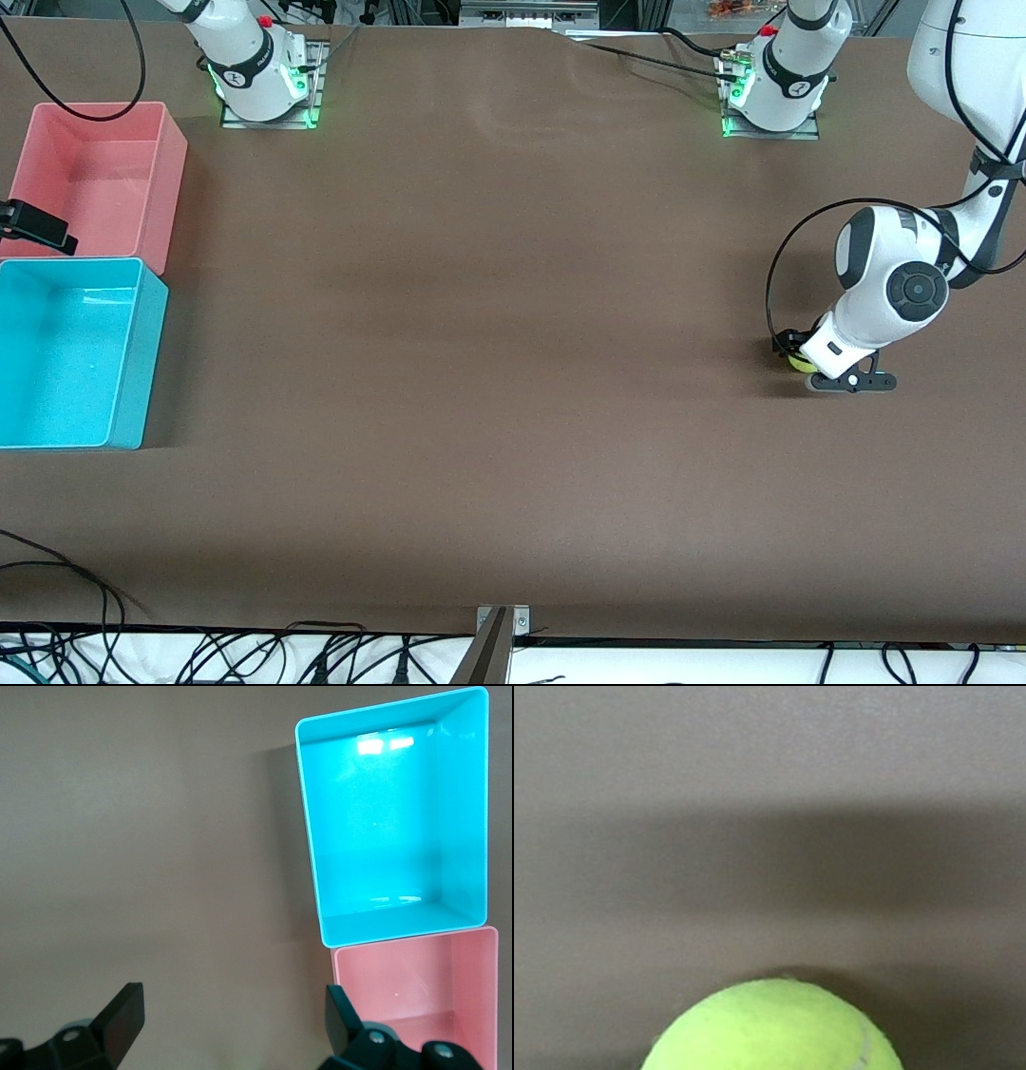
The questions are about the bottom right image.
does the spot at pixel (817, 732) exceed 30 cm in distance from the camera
No
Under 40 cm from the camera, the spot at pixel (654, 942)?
Yes
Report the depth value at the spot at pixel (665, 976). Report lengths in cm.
16.8 cm
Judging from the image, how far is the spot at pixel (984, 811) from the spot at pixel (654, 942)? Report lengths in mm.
89 mm
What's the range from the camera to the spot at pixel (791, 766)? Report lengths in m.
0.150 m
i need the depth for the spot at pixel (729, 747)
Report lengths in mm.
151 mm
